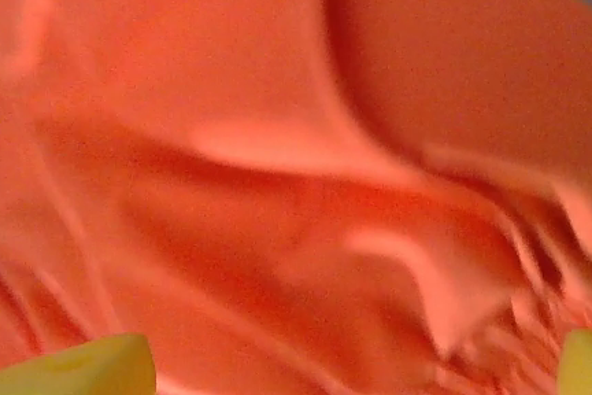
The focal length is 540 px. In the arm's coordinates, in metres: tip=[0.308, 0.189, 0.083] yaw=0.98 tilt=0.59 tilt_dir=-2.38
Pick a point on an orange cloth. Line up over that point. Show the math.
Orange cloth: pixel (274, 102)
Where the gripper would land: (459, 249)
Gap right in the picture ≈ -0.056 m
Gap up in the picture ≈ 0.030 m
Picture right, in the arm's axes = (cos(yaw), sin(yaw)) = (cos(0.98), sin(0.98)) = (0.557, 0.830)
Picture up, in the arm's axes = (-sin(yaw), cos(yaw)) = (-0.830, 0.557)
Move = gap right × picture right + gap up × picture up = -0.056 × (0.557, 0.830) + 0.030 × (-0.830, 0.557) = (-0.056, -0.030) m
Target = tip + move = (0.308, 0.189) + (-0.056, -0.030) = (0.252, 0.159) m
Distance to move = √((-0.056)² + (-0.030)²) = 0.064 m
Already lined up (within 0.02 m)? 0.064 ≥ 0.02, so no
